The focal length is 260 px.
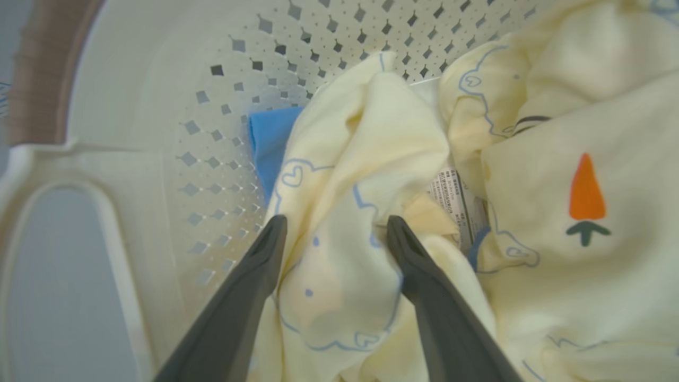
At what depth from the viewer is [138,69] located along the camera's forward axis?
0.09 m

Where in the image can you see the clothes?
[366,138]

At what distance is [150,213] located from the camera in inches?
3.94

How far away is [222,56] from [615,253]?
165 millimetres

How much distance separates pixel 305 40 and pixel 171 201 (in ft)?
0.30

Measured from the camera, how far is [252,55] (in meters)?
0.11

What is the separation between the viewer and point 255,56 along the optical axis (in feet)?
0.37

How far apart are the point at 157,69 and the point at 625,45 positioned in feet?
0.54

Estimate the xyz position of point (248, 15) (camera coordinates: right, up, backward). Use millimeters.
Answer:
(-33, 63, -96)

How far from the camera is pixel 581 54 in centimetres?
8.8

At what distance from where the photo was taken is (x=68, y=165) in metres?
0.07

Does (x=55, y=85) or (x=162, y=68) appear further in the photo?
(x=162, y=68)

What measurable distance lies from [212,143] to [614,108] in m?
0.16

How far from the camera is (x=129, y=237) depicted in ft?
0.30

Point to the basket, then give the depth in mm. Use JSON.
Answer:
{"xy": [159, 106], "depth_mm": 100}

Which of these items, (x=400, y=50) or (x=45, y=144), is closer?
(x=45, y=144)

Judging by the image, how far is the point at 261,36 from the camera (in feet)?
0.35

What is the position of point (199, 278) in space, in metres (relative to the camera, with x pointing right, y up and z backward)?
(-0.062, -0.042, -0.116)
